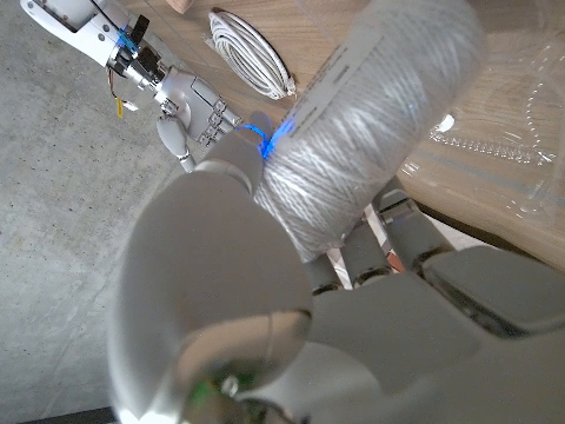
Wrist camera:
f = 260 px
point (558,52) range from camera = 17 cm
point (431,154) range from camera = 37 cm
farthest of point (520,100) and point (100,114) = Point (100,114)
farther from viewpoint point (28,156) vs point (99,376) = Point (99,376)
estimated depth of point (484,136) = 28 cm
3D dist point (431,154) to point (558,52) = 20 cm
